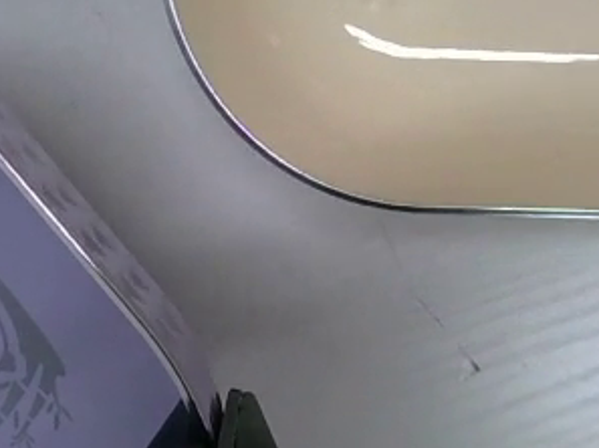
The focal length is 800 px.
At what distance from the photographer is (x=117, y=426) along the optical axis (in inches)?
6.12

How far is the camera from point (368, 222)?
18.4 centimetres

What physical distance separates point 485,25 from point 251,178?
5.9 cm

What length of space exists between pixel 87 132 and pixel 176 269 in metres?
0.038

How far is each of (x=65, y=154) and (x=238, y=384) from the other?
70 millimetres

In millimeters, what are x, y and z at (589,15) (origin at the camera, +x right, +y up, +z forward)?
(58, 42, 168)

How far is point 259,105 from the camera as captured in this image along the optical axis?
17.8 cm

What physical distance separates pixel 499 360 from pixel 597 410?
0.026 meters

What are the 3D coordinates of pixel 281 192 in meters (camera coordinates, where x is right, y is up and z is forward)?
(-0.004, 0.007, 0.185)

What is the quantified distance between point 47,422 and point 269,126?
0.079m

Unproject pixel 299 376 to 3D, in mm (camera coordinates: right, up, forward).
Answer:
(0, -38, 194)

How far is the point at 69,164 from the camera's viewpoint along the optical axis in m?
0.190

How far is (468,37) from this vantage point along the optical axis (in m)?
0.172

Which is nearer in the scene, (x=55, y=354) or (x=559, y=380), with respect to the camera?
(x=55, y=354)

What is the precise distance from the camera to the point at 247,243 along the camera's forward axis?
7.44 inches

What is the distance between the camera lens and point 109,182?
19.0 cm

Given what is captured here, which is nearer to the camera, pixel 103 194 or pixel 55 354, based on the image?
pixel 55 354

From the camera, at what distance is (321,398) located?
0.640 feet

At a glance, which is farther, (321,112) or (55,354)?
(321,112)

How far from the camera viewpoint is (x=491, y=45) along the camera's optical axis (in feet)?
0.565
